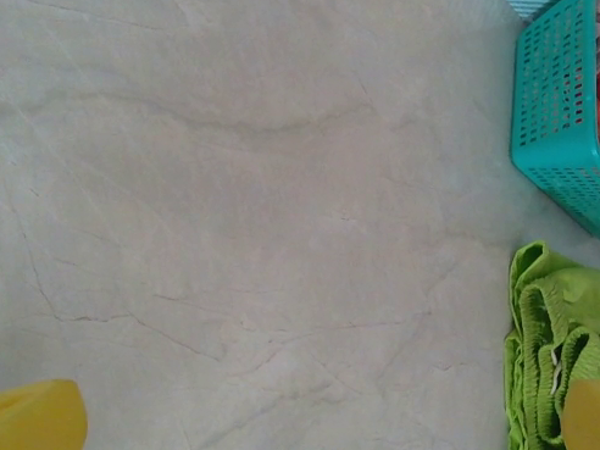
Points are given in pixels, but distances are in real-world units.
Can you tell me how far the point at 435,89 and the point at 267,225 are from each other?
0.839ft

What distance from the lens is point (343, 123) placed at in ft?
1.231

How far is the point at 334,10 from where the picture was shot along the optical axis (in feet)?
1.266

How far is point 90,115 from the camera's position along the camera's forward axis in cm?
25.2

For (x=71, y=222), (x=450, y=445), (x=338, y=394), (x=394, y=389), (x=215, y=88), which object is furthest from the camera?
(x=450, y=445)

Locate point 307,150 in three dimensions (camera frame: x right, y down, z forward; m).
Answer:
(0.006, -0.054, 0.347)

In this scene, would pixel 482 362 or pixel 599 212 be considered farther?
pixel 599 212

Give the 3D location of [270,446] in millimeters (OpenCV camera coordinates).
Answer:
(-18, 137, 295)

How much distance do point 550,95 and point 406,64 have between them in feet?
0.634

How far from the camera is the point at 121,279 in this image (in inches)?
9.91

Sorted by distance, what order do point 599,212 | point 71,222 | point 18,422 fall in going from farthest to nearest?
1. point 599,212
2. point 71,222
3. point 18,422

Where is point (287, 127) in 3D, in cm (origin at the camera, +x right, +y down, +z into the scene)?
(-0.9, -6.9, 33.8)

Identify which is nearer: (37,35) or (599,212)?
(37,35)

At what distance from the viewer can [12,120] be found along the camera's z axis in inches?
9.02

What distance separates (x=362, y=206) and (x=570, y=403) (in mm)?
291

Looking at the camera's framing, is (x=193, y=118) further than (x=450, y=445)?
No

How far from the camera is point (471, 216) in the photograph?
0.479 meters

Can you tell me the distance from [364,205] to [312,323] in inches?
4.13

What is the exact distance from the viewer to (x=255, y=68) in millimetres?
326

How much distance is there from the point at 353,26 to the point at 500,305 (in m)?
0.317

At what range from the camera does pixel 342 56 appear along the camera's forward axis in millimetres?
384

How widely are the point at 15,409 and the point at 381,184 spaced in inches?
13.46

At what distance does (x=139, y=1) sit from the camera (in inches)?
10.95
